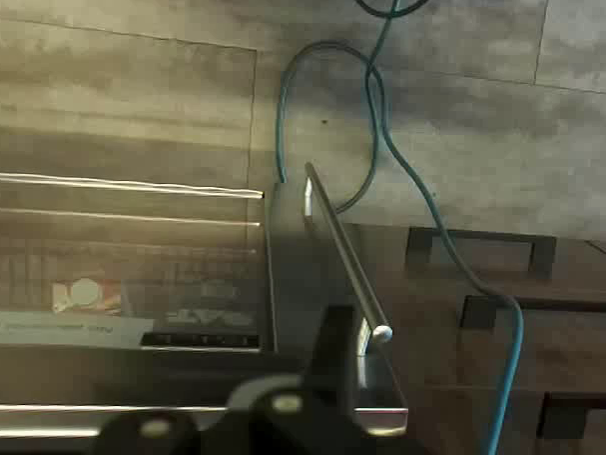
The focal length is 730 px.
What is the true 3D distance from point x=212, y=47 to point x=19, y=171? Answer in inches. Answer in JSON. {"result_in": 13.6}
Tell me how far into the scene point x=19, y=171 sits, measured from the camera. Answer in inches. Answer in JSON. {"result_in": 46.7}
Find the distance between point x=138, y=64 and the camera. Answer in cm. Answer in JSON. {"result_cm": 120.3}
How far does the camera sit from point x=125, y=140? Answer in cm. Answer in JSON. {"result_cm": 122.7}
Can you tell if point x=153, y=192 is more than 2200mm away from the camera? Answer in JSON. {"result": false}
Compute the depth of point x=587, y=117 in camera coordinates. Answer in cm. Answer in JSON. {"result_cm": 125.6}
